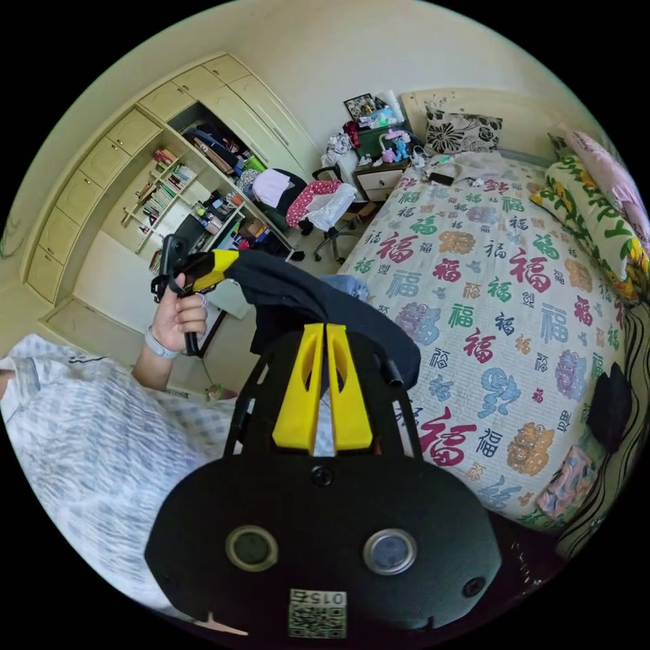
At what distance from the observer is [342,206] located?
1.351 m

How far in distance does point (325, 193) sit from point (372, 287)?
1.174 m

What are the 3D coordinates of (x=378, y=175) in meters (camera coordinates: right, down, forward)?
(0.514, -1.453, 1.407)

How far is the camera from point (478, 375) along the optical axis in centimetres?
52.3

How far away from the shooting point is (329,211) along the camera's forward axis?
131.4 cm

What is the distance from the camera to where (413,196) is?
103.8 centimetres

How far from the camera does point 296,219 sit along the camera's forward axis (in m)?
1.427

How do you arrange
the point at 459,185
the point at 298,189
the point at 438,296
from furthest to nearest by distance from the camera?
the point at 298,189 > the point at 459,185 > the point at 438,296

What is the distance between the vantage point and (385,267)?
93.1cm

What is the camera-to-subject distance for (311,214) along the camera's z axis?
135.5 centimetres

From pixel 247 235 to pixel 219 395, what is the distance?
1.870 m

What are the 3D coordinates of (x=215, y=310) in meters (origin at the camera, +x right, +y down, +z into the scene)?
(-1.638, -0.289, 2.599)

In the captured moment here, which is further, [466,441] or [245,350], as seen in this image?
[245,350]

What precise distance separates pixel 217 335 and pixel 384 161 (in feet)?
10.252

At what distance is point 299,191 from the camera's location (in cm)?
153.6

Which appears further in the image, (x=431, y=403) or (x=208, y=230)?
(x=208, y=230)

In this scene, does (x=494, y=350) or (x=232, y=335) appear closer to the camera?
(x=494, y=350)

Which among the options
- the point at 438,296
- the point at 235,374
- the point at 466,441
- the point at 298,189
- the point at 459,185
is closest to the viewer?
the point at 466,441

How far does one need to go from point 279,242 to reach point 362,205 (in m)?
1.111

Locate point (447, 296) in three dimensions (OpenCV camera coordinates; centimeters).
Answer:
(51.5, -14.0, 69.7)

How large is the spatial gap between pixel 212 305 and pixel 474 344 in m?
2.936

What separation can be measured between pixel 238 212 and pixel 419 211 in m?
1.902

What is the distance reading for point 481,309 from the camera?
1.945ft
